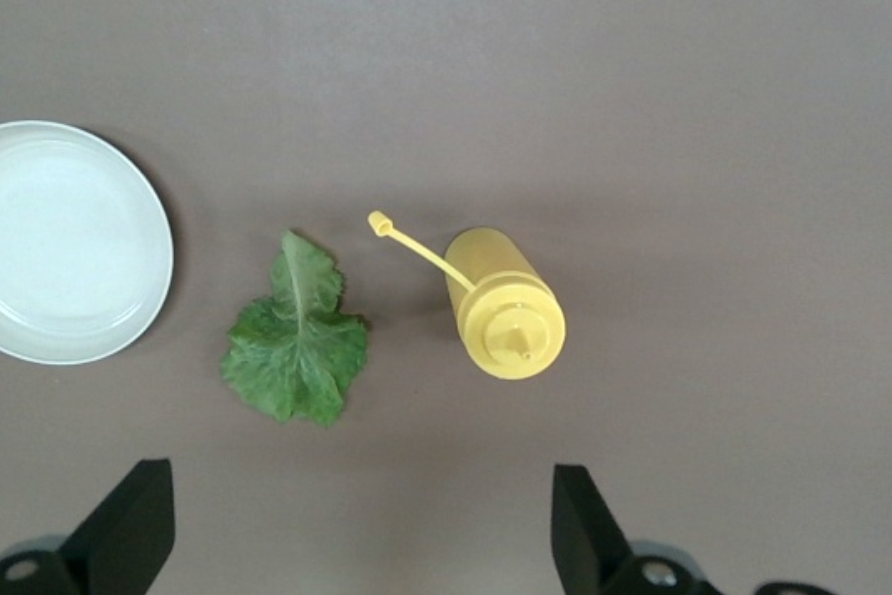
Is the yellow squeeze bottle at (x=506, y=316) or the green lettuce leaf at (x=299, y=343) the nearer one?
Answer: the yellow squeeze bottle
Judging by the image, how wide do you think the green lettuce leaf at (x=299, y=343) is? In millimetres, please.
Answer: Approximately 111 millimetres.
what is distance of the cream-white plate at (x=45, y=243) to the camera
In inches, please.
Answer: 20.9 inches.
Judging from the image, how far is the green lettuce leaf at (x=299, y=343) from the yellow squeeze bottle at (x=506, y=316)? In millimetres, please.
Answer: Roughly 221 millimetres in a straight line.
